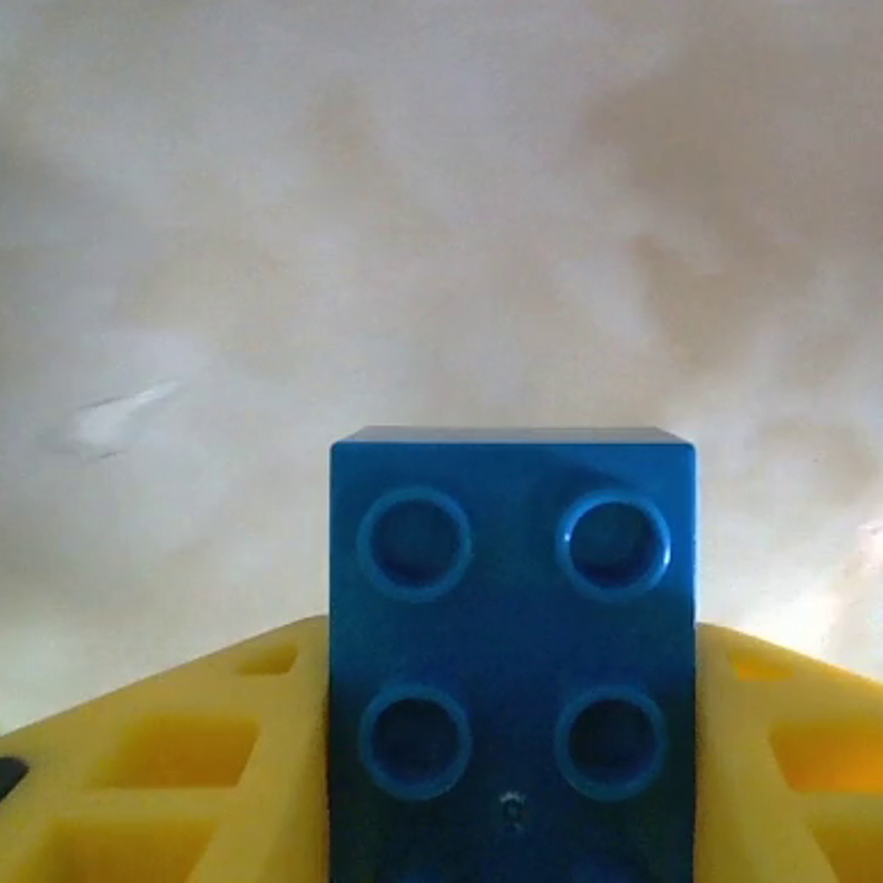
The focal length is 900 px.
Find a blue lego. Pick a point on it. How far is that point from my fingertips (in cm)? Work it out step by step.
Where the fingertips would meet: at (511, 669), depth ≈ 9.4 cm
Blue lego: at (511, 744), depth ≈ 7.6 cm
Forward = object depth − fingertip depth = 7.6 − 9.4 = -1.8 cm
Right of the fingertips ≈ 0.0 cm
Down from the fingertips ≈ 0.0 cm
Distance = √(forward² + right² + down²) = √((-1.8)² + 0.0² + 0.0²) = 1.8 cm
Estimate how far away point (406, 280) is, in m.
0.119
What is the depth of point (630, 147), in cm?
12.1
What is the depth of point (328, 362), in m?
0.119
